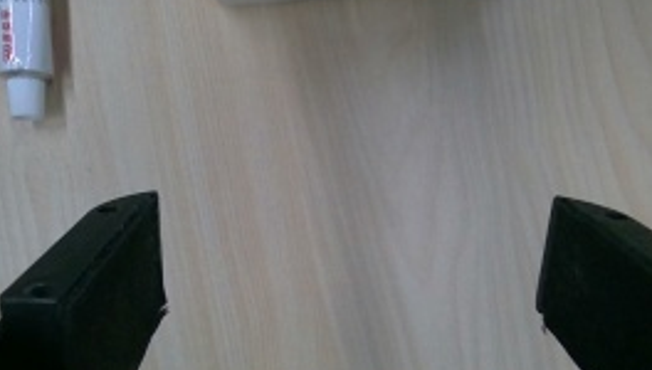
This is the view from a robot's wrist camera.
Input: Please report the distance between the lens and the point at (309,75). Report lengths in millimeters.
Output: ~253 millimeters
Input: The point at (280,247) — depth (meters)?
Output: ~0.253 meters
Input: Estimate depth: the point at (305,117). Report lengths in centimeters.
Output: ~25.3 centimeters
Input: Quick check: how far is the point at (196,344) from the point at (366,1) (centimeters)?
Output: ~18.1 centimeters
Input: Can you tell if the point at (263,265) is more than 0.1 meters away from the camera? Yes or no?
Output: Yes
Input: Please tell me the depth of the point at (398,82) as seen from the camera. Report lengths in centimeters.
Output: ~26.0 centimeters
